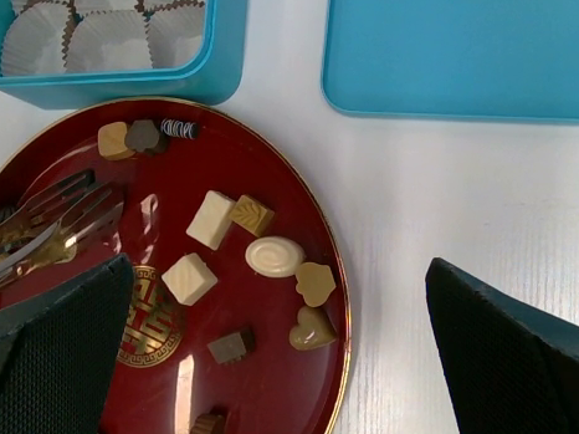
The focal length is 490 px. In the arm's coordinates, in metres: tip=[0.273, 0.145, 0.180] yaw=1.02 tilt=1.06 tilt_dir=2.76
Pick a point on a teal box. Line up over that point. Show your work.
Teal box: pixel (220, 1)
Where the gripper would land: (357, 280)
Gap right in the image ≈ -0.075 m
Gap up in the image ≈ 0.172 m
Image right, in the arm's axes = (cos(yaw), sin(yaw)) = (cos(1.02), sin(1.02)) = (0.523, 0.852)
Image up, in the arm's axes = (-sin(yaw), cos(yaw)) = (-0.852, 0.523)
Move = gap right * image right + gap up * image up = -0.075 * (0.523, 0.852) + 0.172 * (-0.852, 0.523) = (-0.186, 0.026) m
New position = tip + move = (0.273, 0.145) + (-0.186, 0.026) = (0.087, 0.171) m
Length of the move = sqrt((-0.186)^2 + 0.026^2) = 0.188 m
Already lined up (within 0.02 m)? 0.188 >= 0.02, so no
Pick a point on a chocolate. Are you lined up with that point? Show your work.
Chocolate: pixel (213, 219)
Where the gripper would land: (357, 280)
Gap right in the image ≈ -0.091 m
Gap up in the image ≈ 0.040 m
Image right, in the arm's axes = (cos(yaw), sin(yaw)) = (cos(1.02), sin(1.02)) = (0.523, 0.852)
Image up, in the arm's axes = (-sin(yaw), cos(yaw)) = (-0.852, 0.523)
Move = gap right * image right + gap up * image up = -0.091 * (0.523, 0.852) + 0.040 * (-0.852, 0.523) = (-0.082, -0.057) m
New position = tip + move = (0.273, 0.145) + (-0.082, -0.057) = (0.191, 0.088) m
Length of the move = sqrt((-0.082)^2 + (-0.057)^2) = 0.100 m
Lined up (within 0.02 m)? 0.100 >= 0.02, so no
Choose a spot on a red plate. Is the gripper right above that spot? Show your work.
Red plate: pixel (260, 325)
Where the gripper would land: (357, 280)
Gap right in the image ≈ -0.064 m
Gap up in the image ≈ -0.028 m
Image right, in the arm's axes = (cos(yaw), sin(yaw)) = (cos(1.02), sin(1.02)) = (0.523, 0.852)
Image up, in the arm's axes = (-sin(yaw), cos(yaw)) = (-0.852, 0.523)
Move = gap right * image right + gap up * image up = -0.064 * (0.523, 0.852) + (-0.028) * (-0.852, 0.523) = (-0.010, -0.069) m
New position = tip + move = (0.273, 0.145) + (-0.010, -0.069) = (0.263, 0.076) m
Length of the move = sqrt((-0.010)^2 + (-0.069)^2) = 0.070 m
Lined up (within 0.02 m)? 0.070 >= 0.02, so no
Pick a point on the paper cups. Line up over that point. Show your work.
Paper cups: pixel (111, 32)
Where the gripper would land: (357, 280)
Gap right in the image ≈ -0.176 m
Gap up in the image ≈ 0.182 m
Image right, in the arm's axes = (cos(yaw), sin(yaw)) = (cos(1.02), sin(1.02)) = (0.523, 0.852)
Image up, in the arm's axes = (-sin(yaw), cos(yaw)) = (-0.852, 0.523)
Move = gap right * image right + gap up * image up = -0.176 * (0.523, 0.852) + 0.182 * (-0.852, 0.523) = (-0.247, -0.055) m
New position = tip + move = (0.273, 0.145) + (-0.247, -0.055) = (0.026, 0.090) m
Length of the move = sqrt((-0.247)^2 + (-0.055)^2) = 0.253 m
Already lined up (within 0.02 m)? 0.253 >= 0.02, so no
